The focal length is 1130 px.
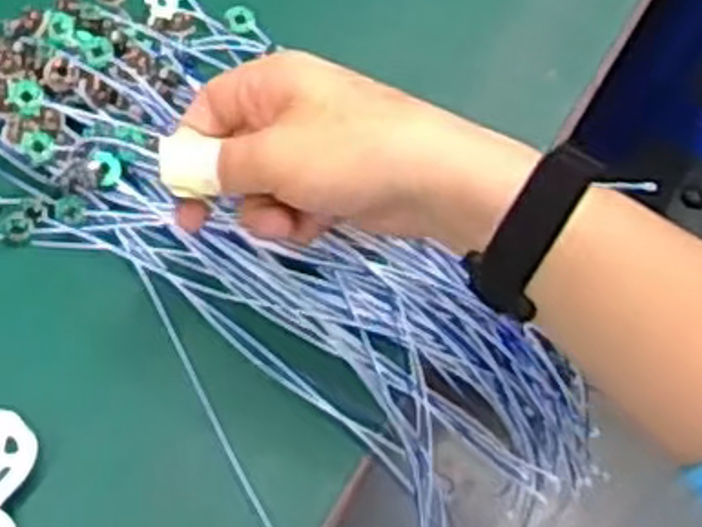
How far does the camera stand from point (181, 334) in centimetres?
54.8

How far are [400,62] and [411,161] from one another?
0.238 m

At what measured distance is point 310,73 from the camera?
1.504ft

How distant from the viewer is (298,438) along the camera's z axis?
1.766 ft

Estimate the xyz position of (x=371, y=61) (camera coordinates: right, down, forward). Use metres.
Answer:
(0.011, -0.117, 0.653)

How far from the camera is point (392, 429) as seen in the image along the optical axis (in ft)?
1.779

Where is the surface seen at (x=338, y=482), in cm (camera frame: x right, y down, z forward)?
(-0.7, 10.1, 53.0)

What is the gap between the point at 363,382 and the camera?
0.545m

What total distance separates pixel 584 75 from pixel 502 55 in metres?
0.049

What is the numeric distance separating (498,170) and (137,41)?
263 mm

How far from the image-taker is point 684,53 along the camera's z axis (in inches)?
47.90

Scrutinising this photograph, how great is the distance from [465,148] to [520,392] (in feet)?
0.661

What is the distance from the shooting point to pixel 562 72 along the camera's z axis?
653mm

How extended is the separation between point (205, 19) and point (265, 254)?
0.504 ft

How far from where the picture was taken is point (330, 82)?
17.82 inches

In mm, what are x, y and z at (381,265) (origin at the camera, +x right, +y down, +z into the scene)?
(14, 1, 563)

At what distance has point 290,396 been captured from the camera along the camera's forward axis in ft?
1.780
